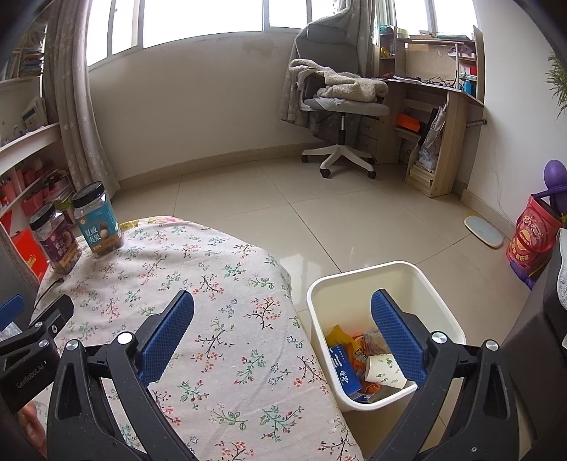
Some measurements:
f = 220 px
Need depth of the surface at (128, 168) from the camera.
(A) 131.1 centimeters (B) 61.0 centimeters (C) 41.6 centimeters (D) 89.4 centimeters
(A)
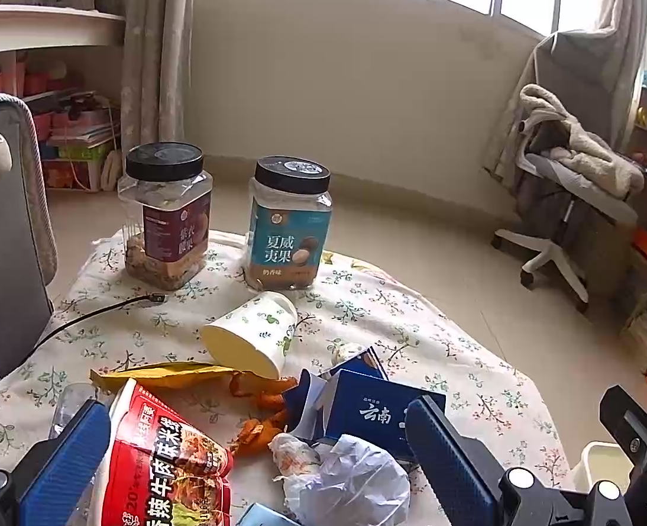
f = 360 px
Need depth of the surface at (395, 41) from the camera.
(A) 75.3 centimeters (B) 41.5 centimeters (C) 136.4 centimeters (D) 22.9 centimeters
(C)
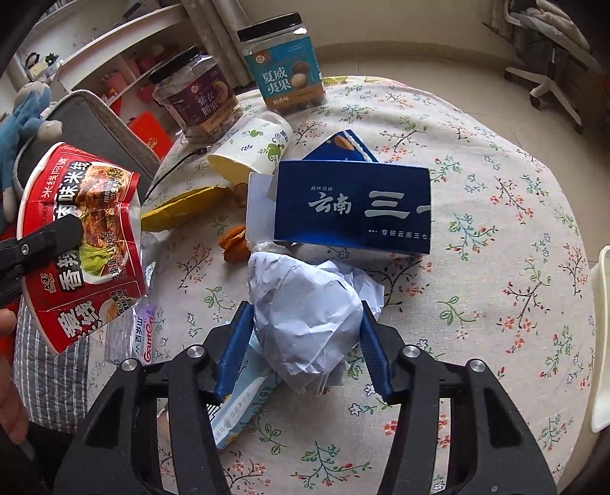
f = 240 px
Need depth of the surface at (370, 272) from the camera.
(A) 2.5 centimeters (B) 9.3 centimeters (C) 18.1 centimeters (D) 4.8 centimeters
(C)
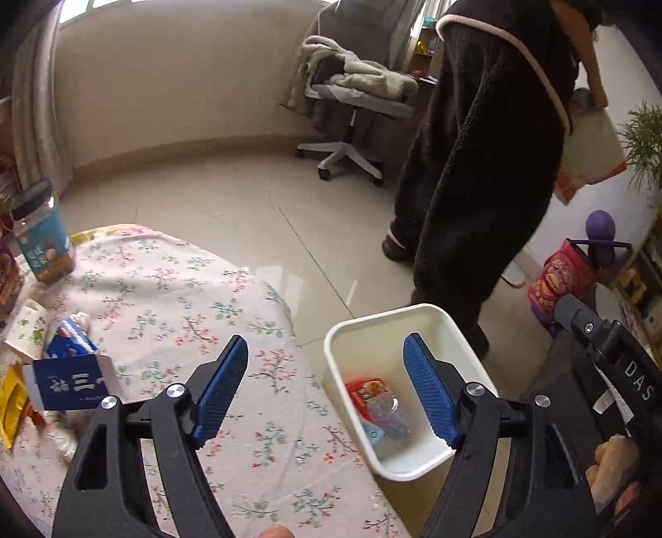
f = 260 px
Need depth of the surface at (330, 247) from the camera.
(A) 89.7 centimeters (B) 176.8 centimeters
(A)
